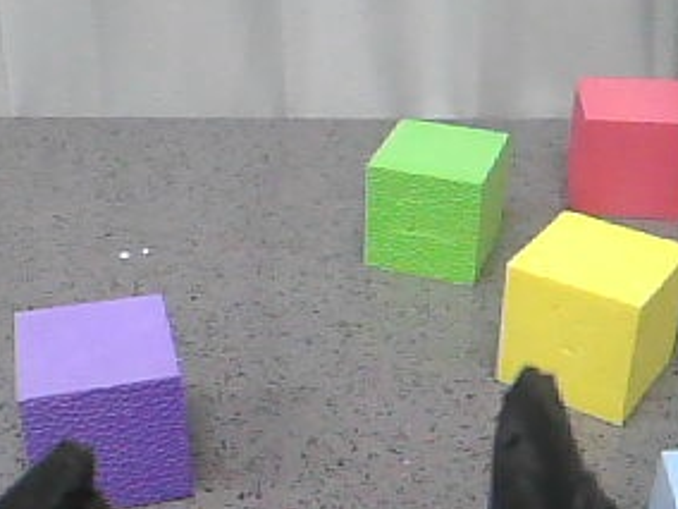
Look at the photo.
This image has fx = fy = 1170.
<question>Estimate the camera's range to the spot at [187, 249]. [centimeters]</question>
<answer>Depth: 63.6 centimeters.</answer>
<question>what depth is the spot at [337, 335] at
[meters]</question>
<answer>The camera is 0.564 meters from the spot at [337, 335].</answer>
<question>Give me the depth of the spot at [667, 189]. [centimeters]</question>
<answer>Somewhere near 65.1 centimeters.</answer>
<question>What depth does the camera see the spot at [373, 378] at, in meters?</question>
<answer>0.534 meters.</answer>
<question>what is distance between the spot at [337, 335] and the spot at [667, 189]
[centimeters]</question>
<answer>About 21.5 centimeters.</answer>
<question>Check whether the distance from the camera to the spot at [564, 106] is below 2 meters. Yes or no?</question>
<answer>Yes.</answer>
